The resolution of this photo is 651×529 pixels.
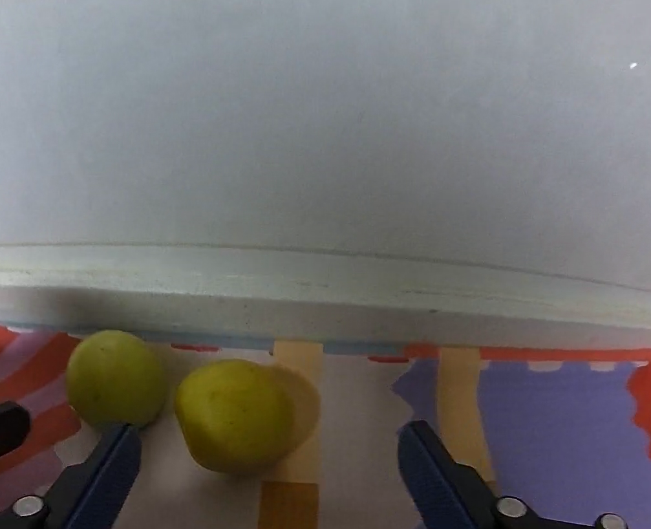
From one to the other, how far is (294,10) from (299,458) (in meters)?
0.189

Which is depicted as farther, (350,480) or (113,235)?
(113,235)

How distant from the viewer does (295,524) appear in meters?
0.138

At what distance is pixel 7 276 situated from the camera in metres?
0.187

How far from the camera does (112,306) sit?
7.59 inches

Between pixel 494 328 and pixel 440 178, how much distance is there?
89 mm

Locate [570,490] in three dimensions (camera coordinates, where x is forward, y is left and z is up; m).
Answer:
(0.153, -0.132, -0.108)

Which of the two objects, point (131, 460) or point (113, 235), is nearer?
point (131, 460)

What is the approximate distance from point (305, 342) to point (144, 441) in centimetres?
9.6

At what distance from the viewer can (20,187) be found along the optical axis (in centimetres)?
16.6

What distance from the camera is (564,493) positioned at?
15.2cm

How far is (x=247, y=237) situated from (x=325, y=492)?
0.124 m

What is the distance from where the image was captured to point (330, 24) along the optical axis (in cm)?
13.7

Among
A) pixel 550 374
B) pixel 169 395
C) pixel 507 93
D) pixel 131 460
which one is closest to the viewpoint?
pixel 131 460

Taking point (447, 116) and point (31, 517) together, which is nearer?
point (31, 517)

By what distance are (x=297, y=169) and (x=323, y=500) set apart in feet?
0.472

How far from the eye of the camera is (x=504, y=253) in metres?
0.197

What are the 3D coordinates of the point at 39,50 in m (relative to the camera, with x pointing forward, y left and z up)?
(0.128, 0.123, 0.104)

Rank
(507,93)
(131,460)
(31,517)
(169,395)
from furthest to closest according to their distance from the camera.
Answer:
(169,395) → (507,93) → (131,460) → (31,517)

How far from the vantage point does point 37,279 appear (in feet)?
0.616

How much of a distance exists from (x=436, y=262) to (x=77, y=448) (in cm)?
20.3

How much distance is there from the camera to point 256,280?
0.645ft

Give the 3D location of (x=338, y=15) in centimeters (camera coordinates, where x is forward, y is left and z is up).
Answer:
(13.4, -0.8, 9.8)
